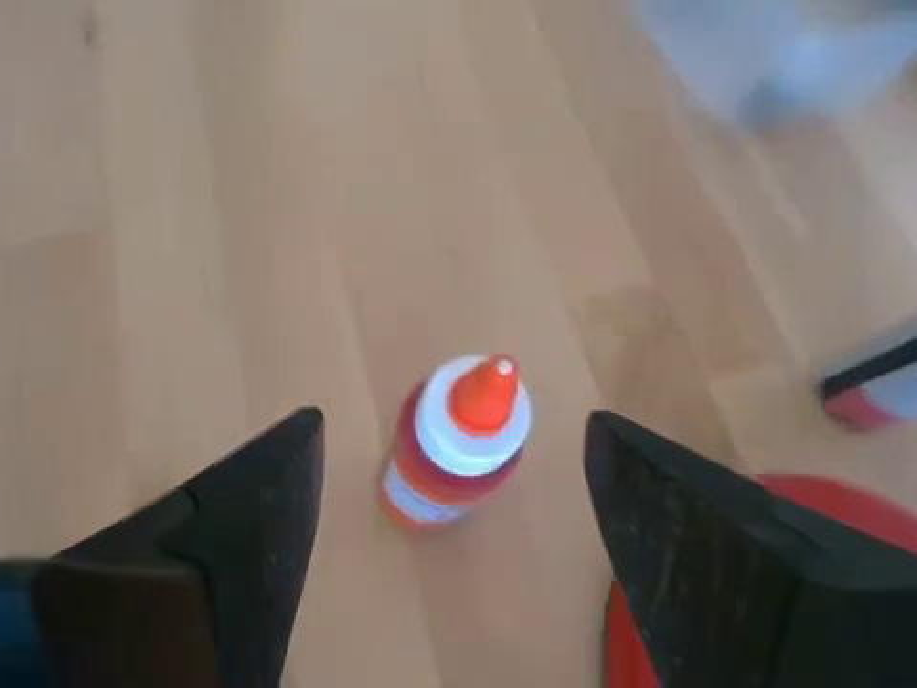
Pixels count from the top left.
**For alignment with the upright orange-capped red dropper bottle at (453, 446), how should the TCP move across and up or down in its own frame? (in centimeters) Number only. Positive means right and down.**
[0.3, 2.1]

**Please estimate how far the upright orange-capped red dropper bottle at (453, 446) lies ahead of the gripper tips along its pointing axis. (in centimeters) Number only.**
3.6

